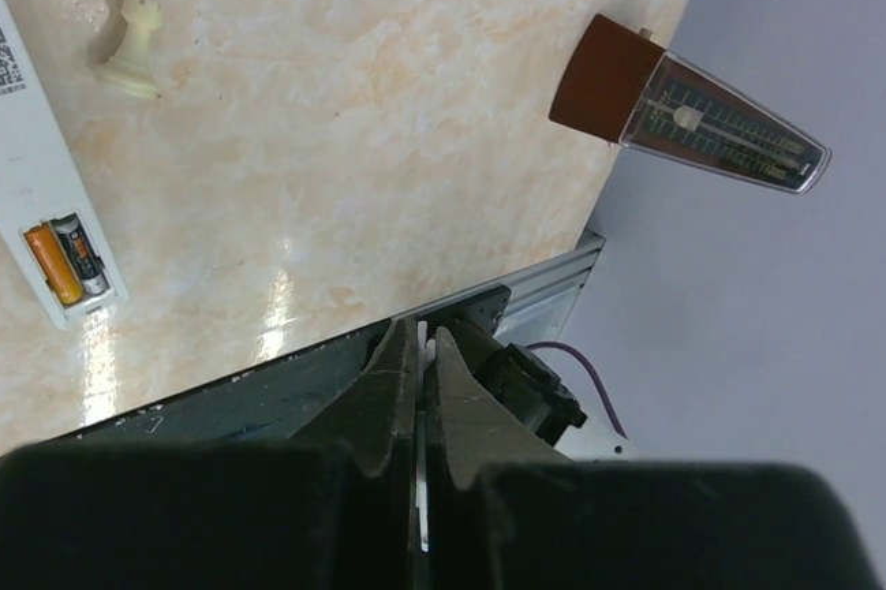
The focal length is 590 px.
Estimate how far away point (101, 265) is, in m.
0.270
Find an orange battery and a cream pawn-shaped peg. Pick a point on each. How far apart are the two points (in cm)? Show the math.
Orange battery: at (41, 236), depth ≈ 24.2 cm
Cream pawn-shaped peg: at (126, 71), depth ≈ 23.1 cm
Offset in the image plane ≈ 7.6 cm
Depth offset = 24.2 − 23.1 = 1.1 cm
Distance = √(offset in the image plane² + depth offset²) = √(7.6² + 1.1²) = 7.7 cm
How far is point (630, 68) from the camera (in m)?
0.467
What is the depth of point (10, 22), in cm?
19.5
